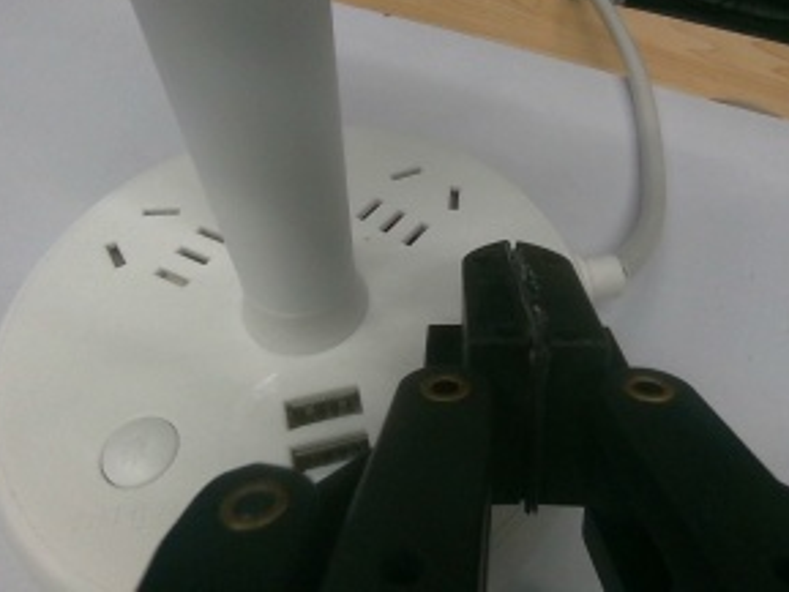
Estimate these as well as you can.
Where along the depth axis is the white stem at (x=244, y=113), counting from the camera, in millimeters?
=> 73 mm
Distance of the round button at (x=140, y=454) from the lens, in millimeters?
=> 98 mm
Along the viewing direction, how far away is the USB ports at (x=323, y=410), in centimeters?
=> 10.4 cm
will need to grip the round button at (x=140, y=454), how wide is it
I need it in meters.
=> 0.012 m
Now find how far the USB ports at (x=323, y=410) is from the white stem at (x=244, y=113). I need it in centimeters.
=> 5.4 cm
